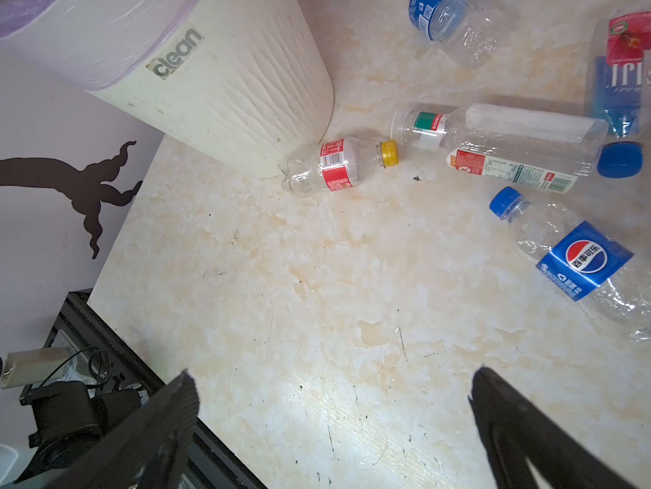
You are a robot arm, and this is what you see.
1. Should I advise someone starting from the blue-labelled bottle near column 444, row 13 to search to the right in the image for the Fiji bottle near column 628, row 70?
yes
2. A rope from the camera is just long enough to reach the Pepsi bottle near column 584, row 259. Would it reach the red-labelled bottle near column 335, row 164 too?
no
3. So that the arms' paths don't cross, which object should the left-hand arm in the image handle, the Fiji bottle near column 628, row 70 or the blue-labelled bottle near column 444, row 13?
the blue-labelled bottle
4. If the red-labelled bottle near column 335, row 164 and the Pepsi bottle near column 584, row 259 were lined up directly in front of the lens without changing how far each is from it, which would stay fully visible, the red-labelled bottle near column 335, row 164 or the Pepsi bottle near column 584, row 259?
the Pepsi bottle
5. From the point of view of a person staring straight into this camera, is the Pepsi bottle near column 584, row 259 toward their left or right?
left
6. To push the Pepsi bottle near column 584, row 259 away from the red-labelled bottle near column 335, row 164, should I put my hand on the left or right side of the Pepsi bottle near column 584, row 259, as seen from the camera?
left
